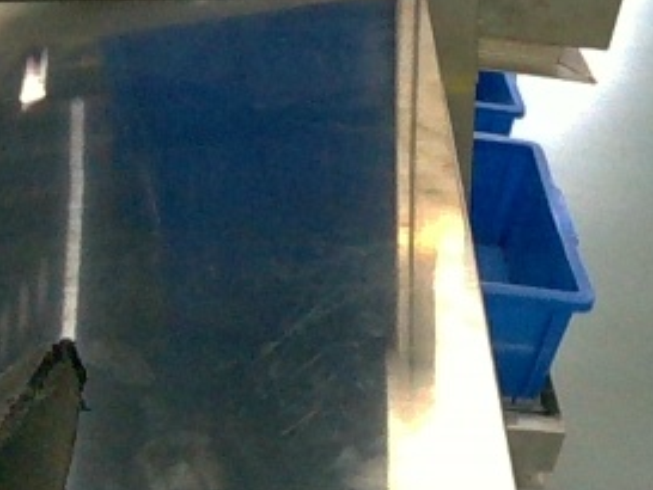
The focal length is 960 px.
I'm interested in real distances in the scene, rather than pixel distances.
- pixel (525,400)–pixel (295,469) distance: 850 mm
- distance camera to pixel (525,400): 1164 mm
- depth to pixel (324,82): 622 mm
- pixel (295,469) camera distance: 359 mm
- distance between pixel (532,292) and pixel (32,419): 1039 mm
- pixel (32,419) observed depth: 88 mm
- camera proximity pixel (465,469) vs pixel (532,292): pixel (465,469)
